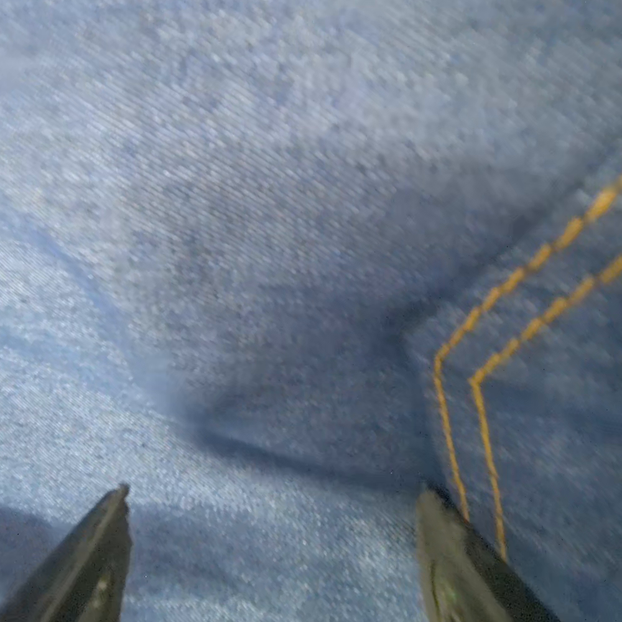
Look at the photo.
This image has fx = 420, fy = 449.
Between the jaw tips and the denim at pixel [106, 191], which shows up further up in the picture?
the denim at pixel [106, 191]
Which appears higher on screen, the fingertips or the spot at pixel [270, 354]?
the spot at pixel [270, 354]
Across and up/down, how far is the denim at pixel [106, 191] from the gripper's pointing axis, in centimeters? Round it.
3 cm left and 6 cm up
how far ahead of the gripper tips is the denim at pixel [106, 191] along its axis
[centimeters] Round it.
2 cm
